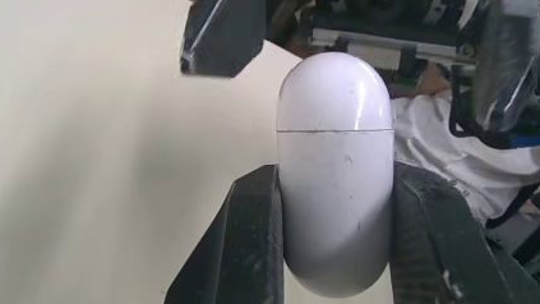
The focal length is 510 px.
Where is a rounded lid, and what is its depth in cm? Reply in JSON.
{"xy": [333, 91], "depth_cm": 8.5}
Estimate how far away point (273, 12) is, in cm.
16.6
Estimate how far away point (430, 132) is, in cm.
100.9
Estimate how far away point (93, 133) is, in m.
0.30
